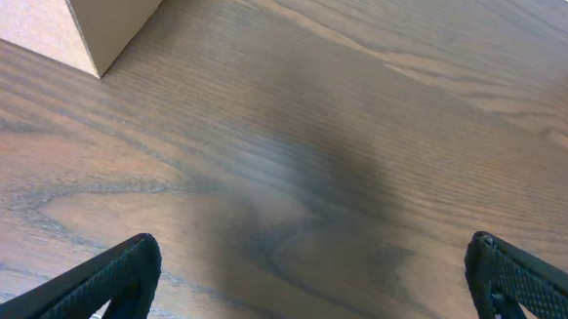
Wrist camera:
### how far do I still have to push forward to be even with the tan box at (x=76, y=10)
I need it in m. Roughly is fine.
0.12 m

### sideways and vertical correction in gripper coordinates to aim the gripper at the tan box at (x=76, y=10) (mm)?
134 mm to the left, 65 mm up

